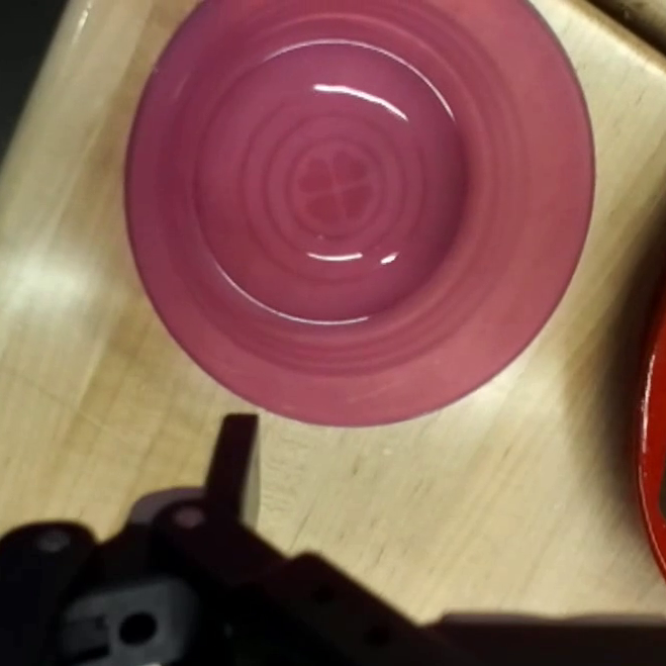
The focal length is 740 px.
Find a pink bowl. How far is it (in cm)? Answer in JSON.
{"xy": [363, 155], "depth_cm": 22.3}
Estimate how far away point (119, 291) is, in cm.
22.0
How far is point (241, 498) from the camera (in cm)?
12.4
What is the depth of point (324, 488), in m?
0.255
